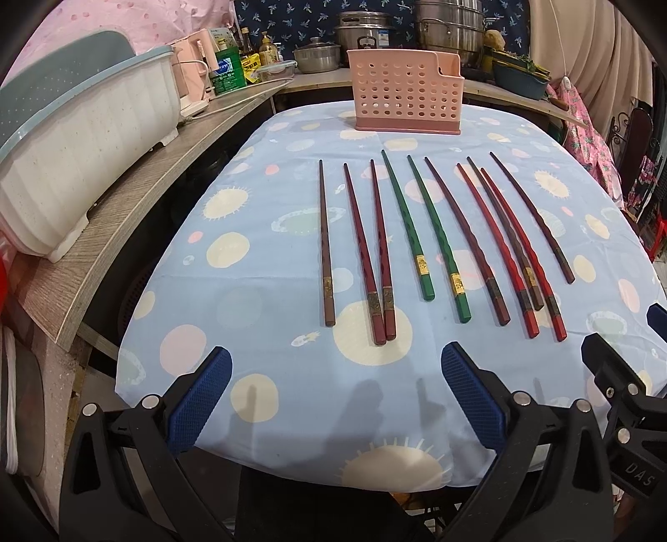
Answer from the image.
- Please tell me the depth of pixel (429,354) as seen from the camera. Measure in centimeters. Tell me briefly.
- Pixel (429,354) is at a depth of 15.5cm.
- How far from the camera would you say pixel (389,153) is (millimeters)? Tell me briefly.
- The estimated depth of pixel (389,153) from the camera is 322mm.
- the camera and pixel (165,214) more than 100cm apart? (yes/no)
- no
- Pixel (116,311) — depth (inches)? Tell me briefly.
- From the viewpoint of this photo, pixel (116,311) is 17.4in away.
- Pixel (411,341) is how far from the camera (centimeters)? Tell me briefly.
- From where the picture was taken, pixel (411,341) is about 16.3cm away.
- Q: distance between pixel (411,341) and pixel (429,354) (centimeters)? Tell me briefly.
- The estimated distance from pixel (429,354) to pixel (411,341) is 1.6cm.
